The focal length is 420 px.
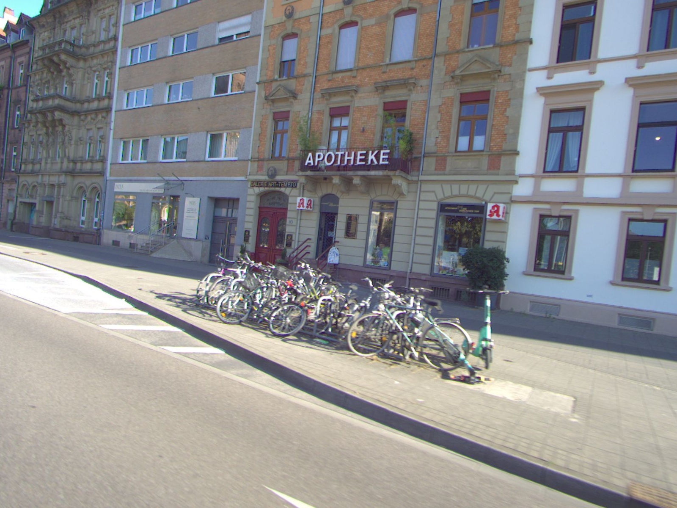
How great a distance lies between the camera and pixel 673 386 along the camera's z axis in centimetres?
656

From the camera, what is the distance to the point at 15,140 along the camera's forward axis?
37.5 meters

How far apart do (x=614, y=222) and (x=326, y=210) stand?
438 inches

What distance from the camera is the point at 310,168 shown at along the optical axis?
18210mm

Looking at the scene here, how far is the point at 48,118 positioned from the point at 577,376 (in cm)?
3694

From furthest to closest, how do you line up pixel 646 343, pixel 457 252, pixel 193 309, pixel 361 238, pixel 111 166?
pixel 111 166 > pixel 361 238 > pixel 457 252 > pixel 646 343 > pixel 193 309

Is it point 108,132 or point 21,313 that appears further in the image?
point 108,132

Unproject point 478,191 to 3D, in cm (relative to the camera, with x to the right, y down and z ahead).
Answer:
(511, -217, 1505)

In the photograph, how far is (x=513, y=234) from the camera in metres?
14.5

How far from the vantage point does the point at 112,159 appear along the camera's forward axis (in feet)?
94.9

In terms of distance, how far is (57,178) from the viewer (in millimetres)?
32247

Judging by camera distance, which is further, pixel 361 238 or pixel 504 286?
pixel 361 238

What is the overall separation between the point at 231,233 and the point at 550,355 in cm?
1822

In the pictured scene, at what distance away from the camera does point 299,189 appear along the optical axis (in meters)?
19.6

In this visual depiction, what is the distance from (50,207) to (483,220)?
33.1m

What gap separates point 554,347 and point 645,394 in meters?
3.11

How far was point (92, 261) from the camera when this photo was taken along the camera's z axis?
17564 millimetres

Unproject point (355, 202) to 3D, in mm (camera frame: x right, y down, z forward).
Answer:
(759, -2137, 18017)

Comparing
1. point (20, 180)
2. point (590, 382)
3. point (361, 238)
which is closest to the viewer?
point (590, 382)

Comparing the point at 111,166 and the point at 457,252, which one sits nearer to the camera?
the point at 457,252

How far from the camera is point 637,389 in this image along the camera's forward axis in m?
6.05

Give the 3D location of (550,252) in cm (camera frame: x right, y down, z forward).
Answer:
(722, -4, 1393)

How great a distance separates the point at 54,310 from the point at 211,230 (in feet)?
53.8
